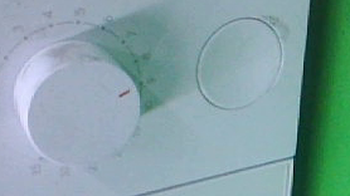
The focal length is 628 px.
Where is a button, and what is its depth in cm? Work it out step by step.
Location: (241, 63)
Opposite edges: (206, 97), (273, 29)
Span in pixels = sqrt((273 - 206)^2 + (97 - 29)^2) = 95 px
Real span: about 3.4 cm
Depth = focal length * real span / span in pixels = 628 * 3.4 / 95 = 22.5 cm
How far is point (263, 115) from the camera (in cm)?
24.1
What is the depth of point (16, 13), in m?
0.188
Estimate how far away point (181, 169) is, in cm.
23.9
